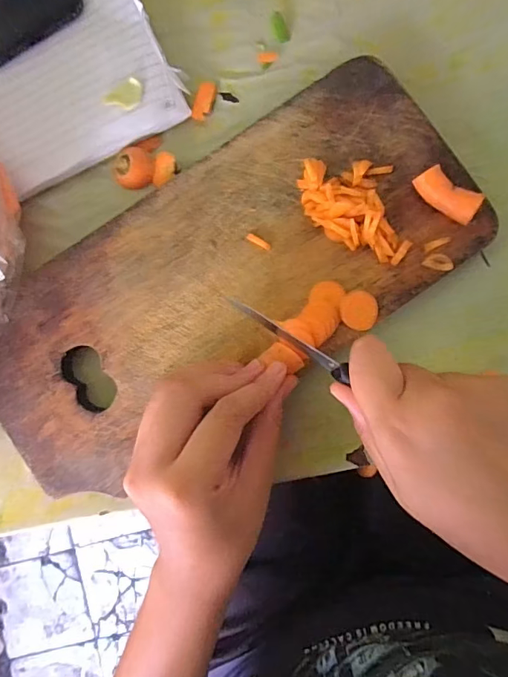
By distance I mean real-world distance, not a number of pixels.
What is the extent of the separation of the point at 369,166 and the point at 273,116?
64 mm

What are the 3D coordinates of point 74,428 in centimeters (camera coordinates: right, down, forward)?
(-10.3, 5.2, 26.2)

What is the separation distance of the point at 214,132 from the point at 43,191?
0.109 meters

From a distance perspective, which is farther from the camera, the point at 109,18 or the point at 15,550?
the point at 15,550

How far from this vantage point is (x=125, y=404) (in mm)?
262

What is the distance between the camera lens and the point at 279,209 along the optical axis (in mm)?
264

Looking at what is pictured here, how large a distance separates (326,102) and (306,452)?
20.6cm

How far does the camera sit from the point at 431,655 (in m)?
0.257

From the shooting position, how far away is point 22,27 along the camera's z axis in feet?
0.927

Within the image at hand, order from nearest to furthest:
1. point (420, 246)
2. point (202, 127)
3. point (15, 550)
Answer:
point (420, 246) < point (202, 127) < point (15, 550)

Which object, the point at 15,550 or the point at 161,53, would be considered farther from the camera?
the point at 15,550

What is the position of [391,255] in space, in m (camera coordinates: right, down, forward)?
(0.076, -0.046, 0.255)

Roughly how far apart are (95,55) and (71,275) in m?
0.137

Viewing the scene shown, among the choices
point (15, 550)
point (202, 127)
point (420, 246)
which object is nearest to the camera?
point (420, 246)

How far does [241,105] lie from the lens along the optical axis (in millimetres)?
281

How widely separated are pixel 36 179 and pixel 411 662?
35.3 centimetres

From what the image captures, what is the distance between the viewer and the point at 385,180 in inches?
10.20

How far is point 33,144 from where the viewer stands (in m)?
0.271

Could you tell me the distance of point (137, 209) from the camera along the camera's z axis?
266 millimetres

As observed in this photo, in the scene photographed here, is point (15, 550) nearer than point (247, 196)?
No

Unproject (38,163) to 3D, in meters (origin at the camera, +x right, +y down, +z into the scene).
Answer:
(-0.128, -0.104, 0.271)

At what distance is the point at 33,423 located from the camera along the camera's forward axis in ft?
0.858

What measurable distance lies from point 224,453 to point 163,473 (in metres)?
0.028
